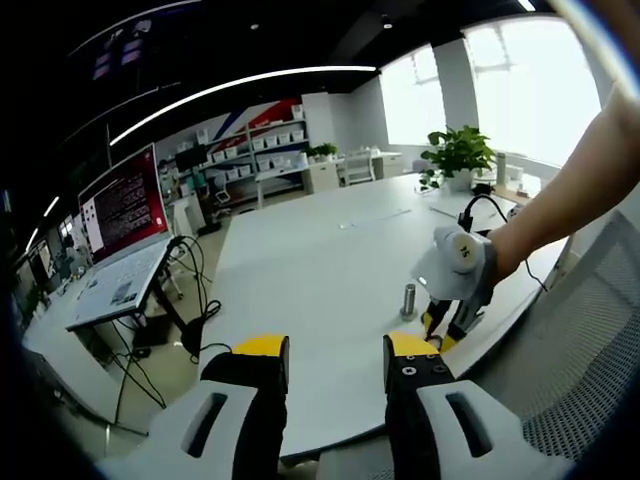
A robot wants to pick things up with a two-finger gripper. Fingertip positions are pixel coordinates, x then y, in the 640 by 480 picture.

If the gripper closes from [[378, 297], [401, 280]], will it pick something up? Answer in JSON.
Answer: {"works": false, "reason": "misses"}

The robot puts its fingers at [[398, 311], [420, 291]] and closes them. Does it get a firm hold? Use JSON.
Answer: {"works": true}

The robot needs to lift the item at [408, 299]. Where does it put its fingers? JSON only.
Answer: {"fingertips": [[398, 303], [421, 299]]}

